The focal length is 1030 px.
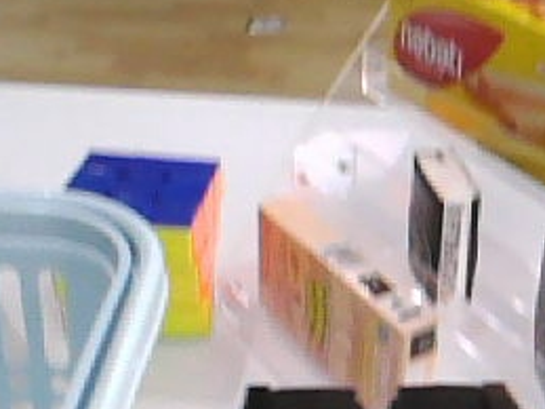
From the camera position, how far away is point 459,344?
559 mm

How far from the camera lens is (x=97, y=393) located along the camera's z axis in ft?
1.16

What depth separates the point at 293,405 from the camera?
0.11 metres

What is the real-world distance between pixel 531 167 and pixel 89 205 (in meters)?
0.24

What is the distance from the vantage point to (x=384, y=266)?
588 mm

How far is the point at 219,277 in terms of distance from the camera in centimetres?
70.8

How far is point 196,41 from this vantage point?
10.144ft

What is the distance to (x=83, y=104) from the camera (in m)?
0.97

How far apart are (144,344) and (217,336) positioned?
284 millimetres

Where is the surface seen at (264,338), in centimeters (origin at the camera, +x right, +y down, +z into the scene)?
(-0.5, 8.6, 67.0)

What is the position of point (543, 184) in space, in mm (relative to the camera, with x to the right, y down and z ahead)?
(145, -11, 543)

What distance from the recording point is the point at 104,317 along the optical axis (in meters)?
0.39

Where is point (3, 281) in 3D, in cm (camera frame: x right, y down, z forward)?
(-12.1, 3.4, 48.1)

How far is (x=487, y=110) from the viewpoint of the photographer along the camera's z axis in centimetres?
56.4

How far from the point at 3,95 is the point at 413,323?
56.4cm
